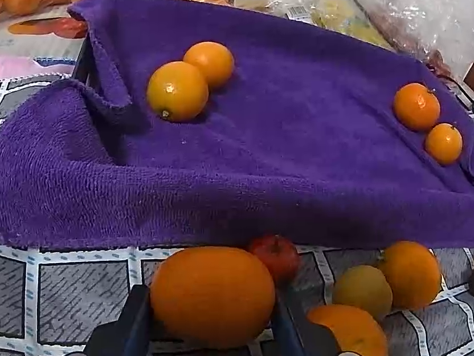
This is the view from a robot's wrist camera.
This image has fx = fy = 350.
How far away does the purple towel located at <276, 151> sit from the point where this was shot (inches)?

8 in.

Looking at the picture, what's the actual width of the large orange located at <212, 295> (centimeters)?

4 cm.

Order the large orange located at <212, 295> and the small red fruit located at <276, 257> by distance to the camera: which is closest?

The large orange.

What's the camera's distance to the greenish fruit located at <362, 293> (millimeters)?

129 mm.

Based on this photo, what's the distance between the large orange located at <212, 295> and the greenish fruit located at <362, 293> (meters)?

0.07 m.

